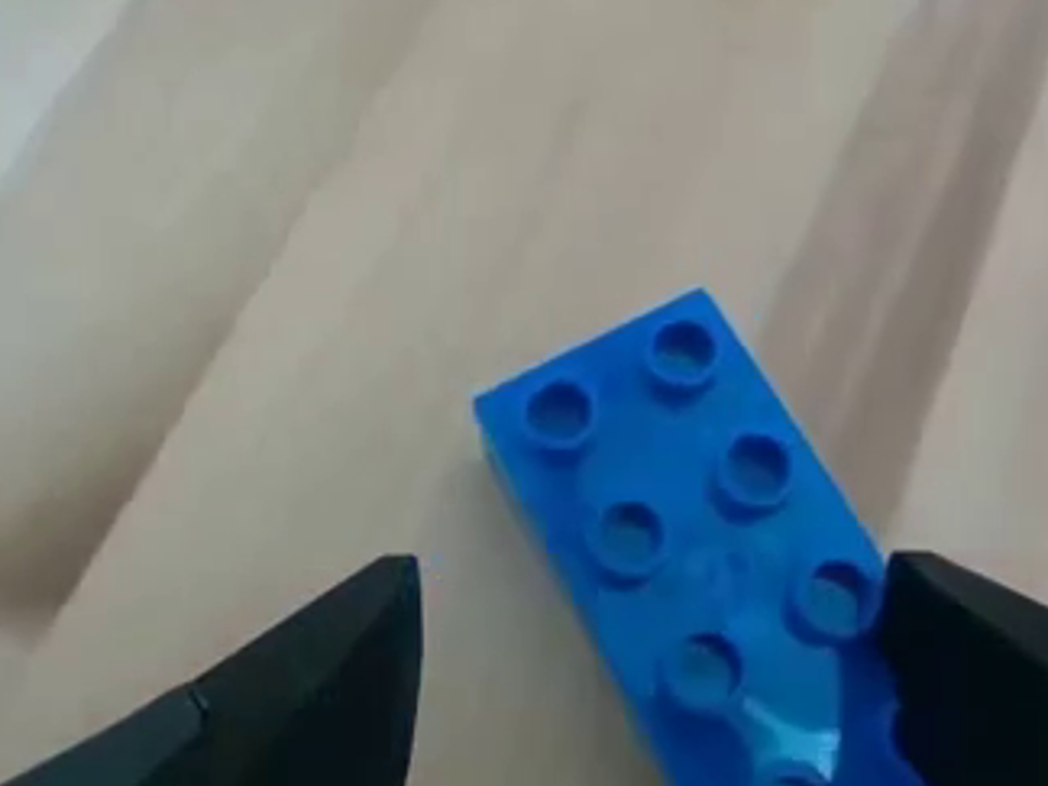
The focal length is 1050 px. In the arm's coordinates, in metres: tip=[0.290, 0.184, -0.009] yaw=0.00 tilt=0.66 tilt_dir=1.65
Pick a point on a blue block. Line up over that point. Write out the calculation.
Blue block: at (709, 545)
Going straight down, the gripper lands at: (653, 595)
Offset right in the image ≈ 0.006 m
Offset up in the image ≈ 0.003 m
Image right, in the arm's axes = (cos(yaw), sin(yaw)) = (cos(0.00), sin(0.00)) = (1.000, 0.000)
Image up, in the arm's axes = (-sin(yaw), cos(yaw)) = (0.000, 1.000)
Move = offset right × image right + offset up × image up = 0.006 × (1.000, 0.000) + 0.003 × (0.000, 1.000) = (0.006, 0.003) m
Target = tip + move = (0.290, 0.184) + (0.006, 0.003) = (0.296, 0.187) m
Distance to move = √(0.006² + 0.003²) = 0.007 m
Lined up to begin with (within 0.02 m)? 0.007 < 0.02, so yes
